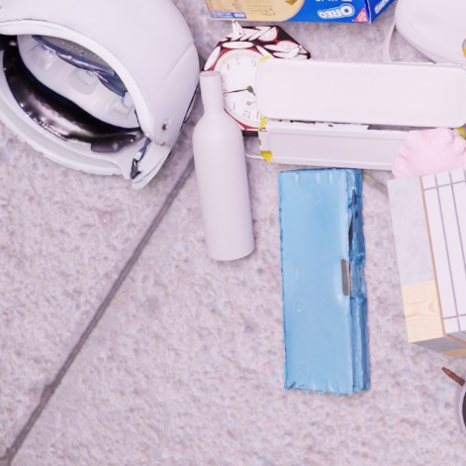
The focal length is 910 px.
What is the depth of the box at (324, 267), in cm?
93.9
